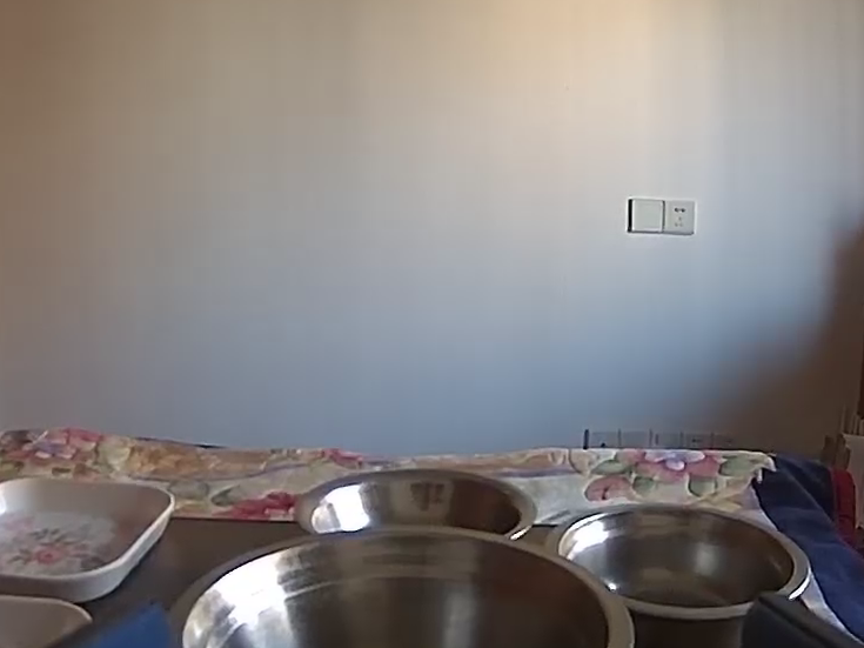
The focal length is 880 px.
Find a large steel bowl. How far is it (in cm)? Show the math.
Position in the image: (368, 500)
Edge pixels: (300, 499), (533, 505)
Apparent size = sqrt((533 - 300)**2 + (505 - 499)**2) = 233 px
Actual size ~ 13.7 cm
Depth = focal length * actual size / apparent size = 880 * 13.7 / 233 = 51.7 cm
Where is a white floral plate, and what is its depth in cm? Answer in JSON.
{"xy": [47, 538], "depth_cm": 51.7}
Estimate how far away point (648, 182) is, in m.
2.183
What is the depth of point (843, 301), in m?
2.221
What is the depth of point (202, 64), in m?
2.146
